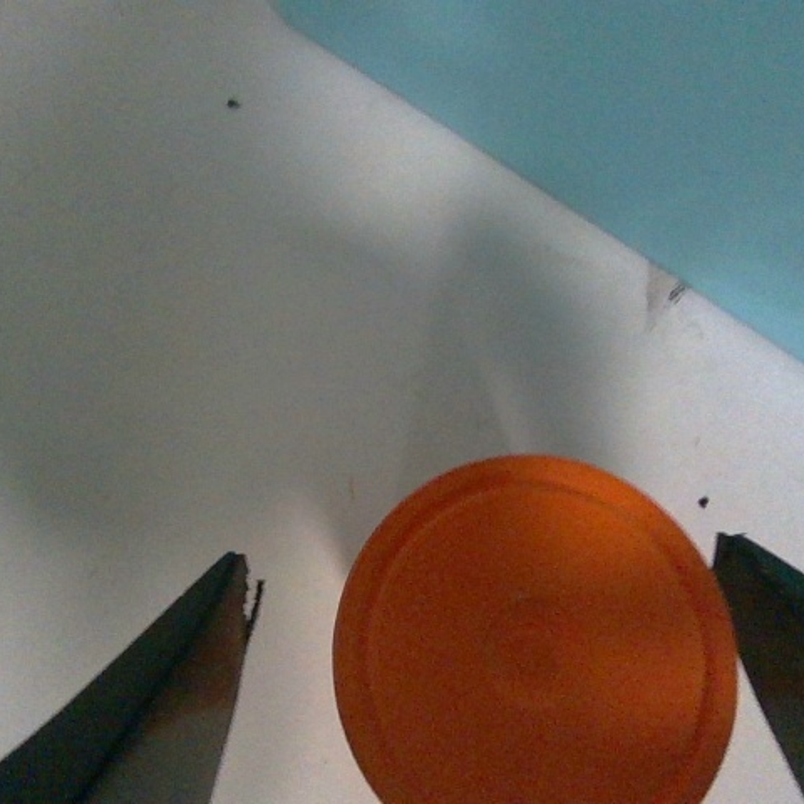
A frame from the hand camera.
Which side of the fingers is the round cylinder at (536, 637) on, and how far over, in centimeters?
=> Right 0.8 centimetres
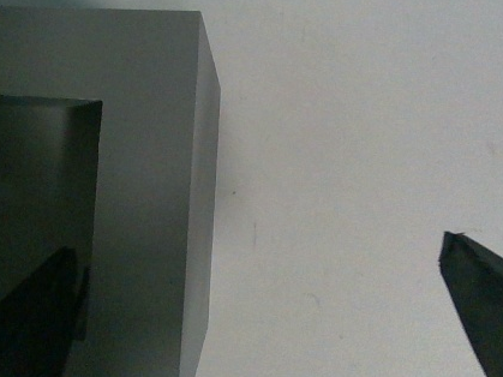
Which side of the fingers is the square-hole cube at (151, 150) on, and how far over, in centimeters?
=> Left 1.8 centimetres
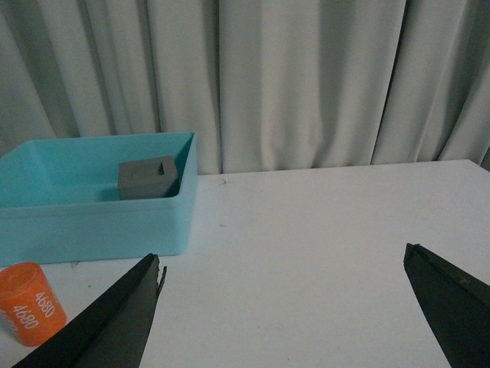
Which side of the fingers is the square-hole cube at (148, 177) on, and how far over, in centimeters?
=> Left 15.8 centimetres
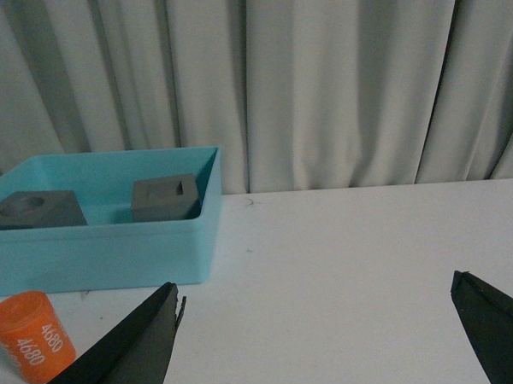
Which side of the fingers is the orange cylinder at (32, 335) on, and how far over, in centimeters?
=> Left 22.1 centimetres
